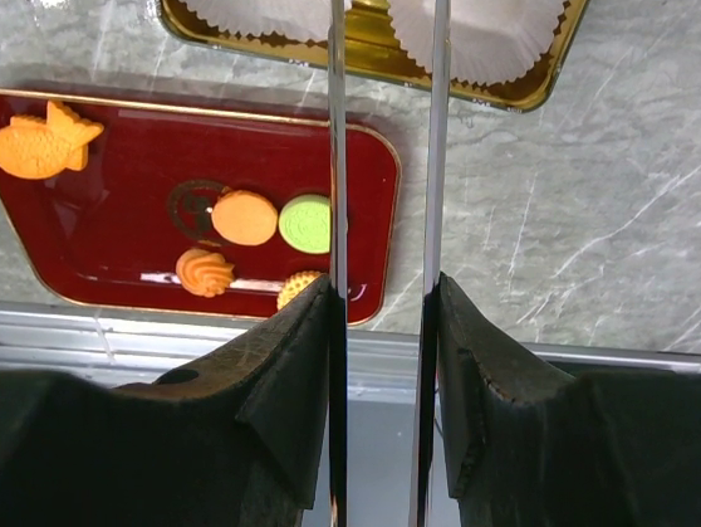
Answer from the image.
- gripper lateral delta to the tray at column 104, row 230: left 199 millimetres
- gripper lateral delta to the orange swirl at column 205, row 272: left 133 millimetres
- gripper lateral delta to the orange fish at column 34, row 149: left 203 millimetres
- the tray at column 104, row 230 distance along gripper axis: 128 millimetres
